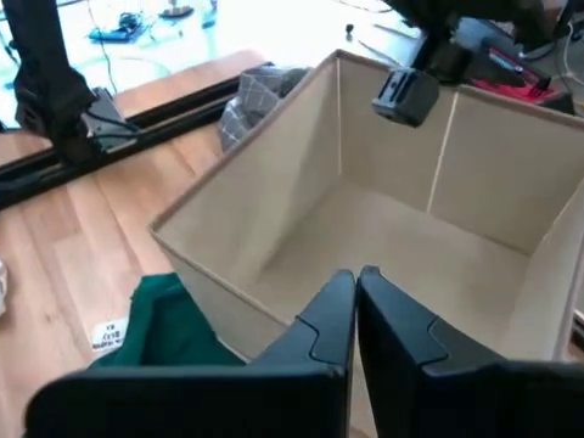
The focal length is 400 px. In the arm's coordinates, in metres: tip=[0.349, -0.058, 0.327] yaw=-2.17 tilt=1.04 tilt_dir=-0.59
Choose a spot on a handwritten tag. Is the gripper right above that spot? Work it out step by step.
Handwritten tag: at (107, 336)
Spot straight below the gripper: below the image
Error right in the image ≈ -0.264 m
Error up in the image ≈ 0.128 m
Image right, in the arm's axes = (cos(yaw), sin(yaw)) = (cos(-2.17), sin(-2.17)) = (-0.564, -0.826)
Image up, in the arm's axes = (-sin(yaw), cos(yaw)) = (0.826, -0.564)
Move = error right · image right + error up · image up = -0.264 · (-0.564, -0.826) + 0.128 · (0.826, -0.564) = (0.255, 0.146) m
Target = tip + move = (0.349, -0.058) + (0.255, 0.146) = (0.604, 0.088) m
Length of the move = √(0.255² + 0.146²) = 0.294 m
Lined up (within 0.02 m)? 0.294 ≥ 0.02, so no
